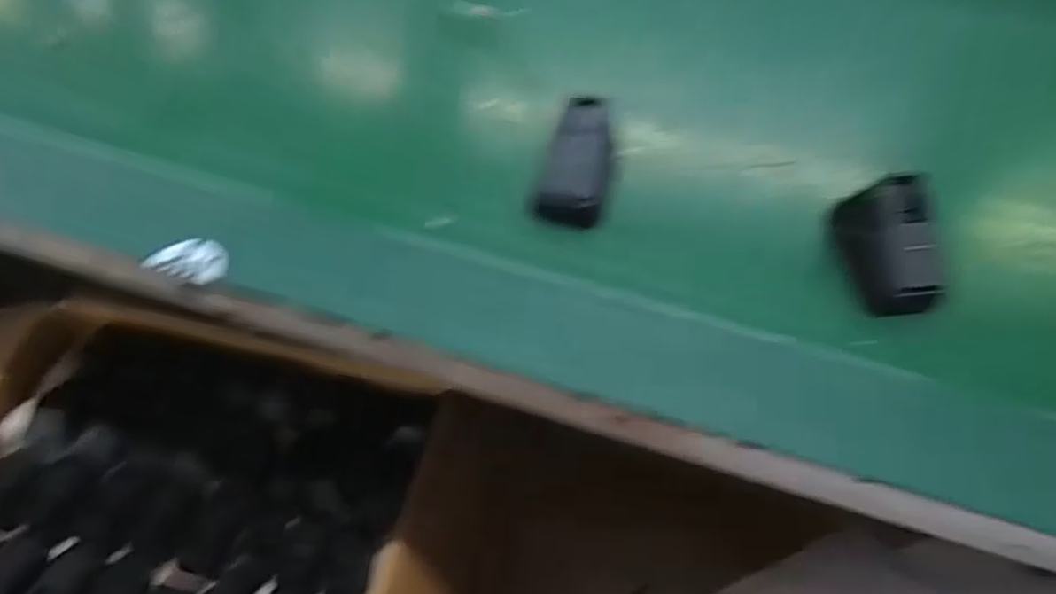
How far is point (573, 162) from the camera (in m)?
0.35
